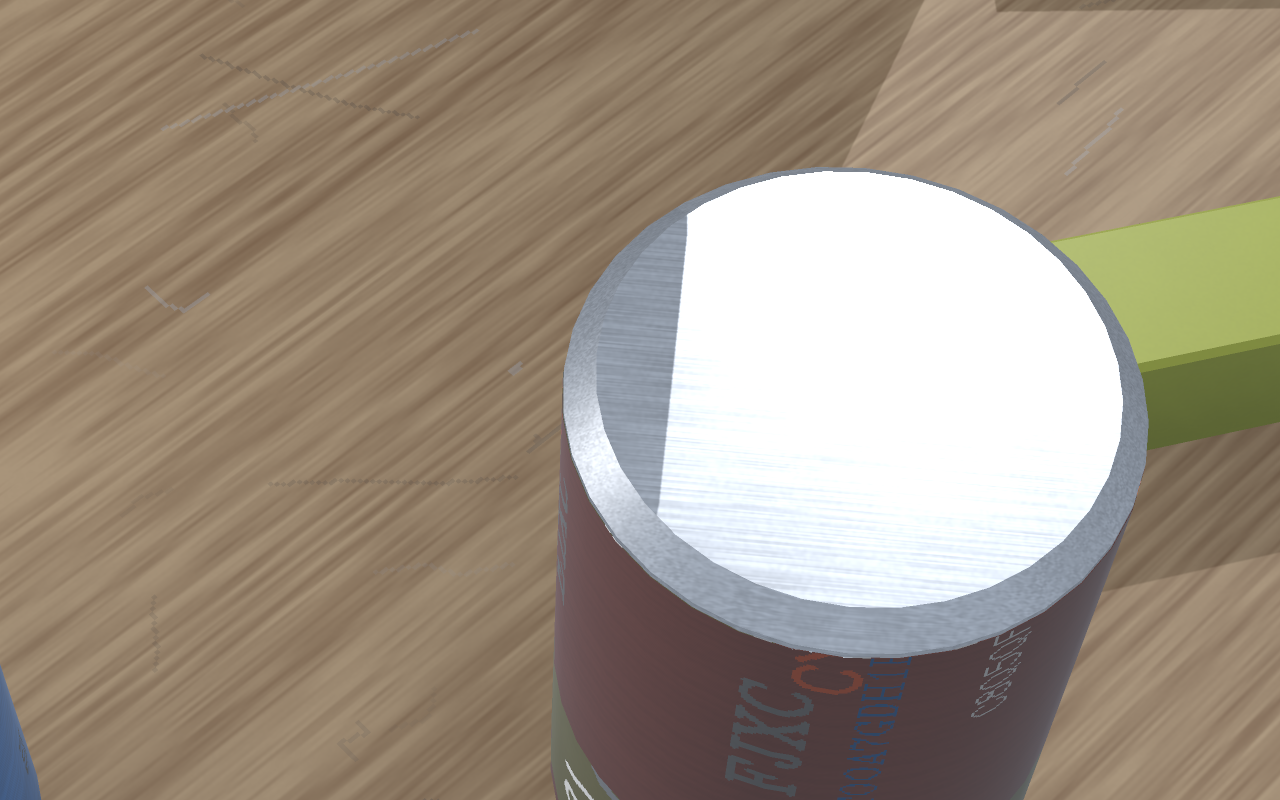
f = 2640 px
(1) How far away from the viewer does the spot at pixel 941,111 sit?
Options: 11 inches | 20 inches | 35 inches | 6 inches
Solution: 20 inches
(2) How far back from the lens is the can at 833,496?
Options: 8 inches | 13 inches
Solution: 13 inches
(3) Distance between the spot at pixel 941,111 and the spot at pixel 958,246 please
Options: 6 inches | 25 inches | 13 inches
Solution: 6 inches
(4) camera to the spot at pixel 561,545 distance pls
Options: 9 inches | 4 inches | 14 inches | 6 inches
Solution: 14 inches
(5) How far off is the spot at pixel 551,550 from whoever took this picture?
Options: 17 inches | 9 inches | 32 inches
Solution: 17 inches
